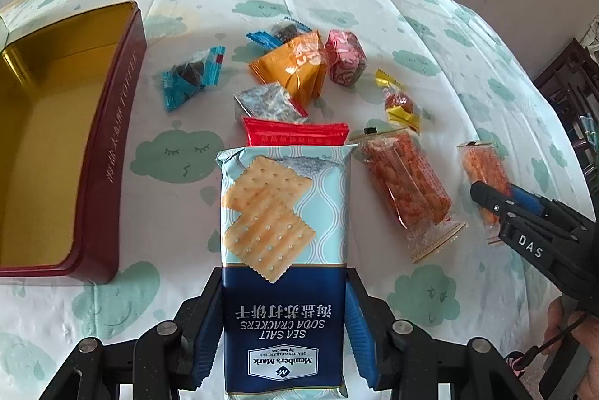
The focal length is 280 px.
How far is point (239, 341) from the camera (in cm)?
9.9
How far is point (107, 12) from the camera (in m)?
0.174
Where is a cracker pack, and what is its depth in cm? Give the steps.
Location: (285, 197)
Endpoints: (222, 275), (344, 271)
Apparent size = sqrt((344 - 222)^2 + (275 - 271)^2) = 122 px
Actual size ≈ 4.7 cm
Distance from the camera = focal length * actual size / apparent size = 280 * 4.7 / 122 = 10.8 cm
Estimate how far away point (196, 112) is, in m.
0.197
